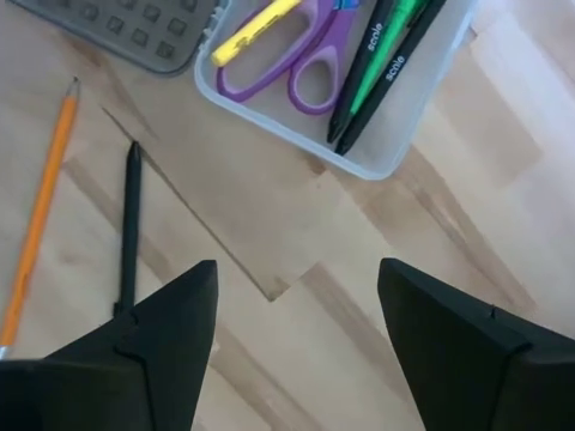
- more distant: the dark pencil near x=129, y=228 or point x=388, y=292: dark pencil near x=129, y=228
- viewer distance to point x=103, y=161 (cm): 24.5
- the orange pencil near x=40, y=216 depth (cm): 23.8
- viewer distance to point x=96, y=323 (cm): 24.6
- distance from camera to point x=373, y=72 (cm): 25.6
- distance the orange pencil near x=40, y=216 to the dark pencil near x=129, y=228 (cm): 5.6
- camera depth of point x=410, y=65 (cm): 26.8
